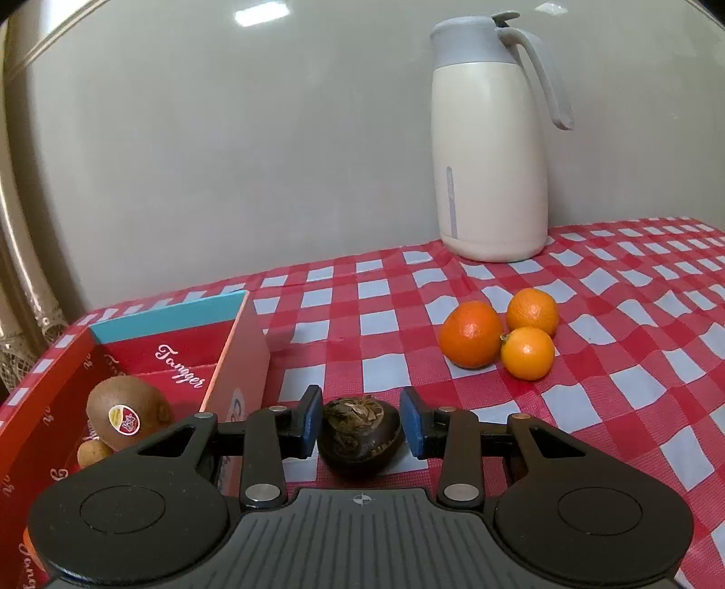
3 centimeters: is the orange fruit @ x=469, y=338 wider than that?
yes
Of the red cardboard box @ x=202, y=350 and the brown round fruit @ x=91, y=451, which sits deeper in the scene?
The more distant is the red cardboard box.
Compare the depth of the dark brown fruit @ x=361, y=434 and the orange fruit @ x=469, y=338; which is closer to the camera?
It's the dark brown fruit.
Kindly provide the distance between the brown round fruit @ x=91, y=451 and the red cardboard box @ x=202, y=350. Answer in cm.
Straight line: 12.2 centimeters.
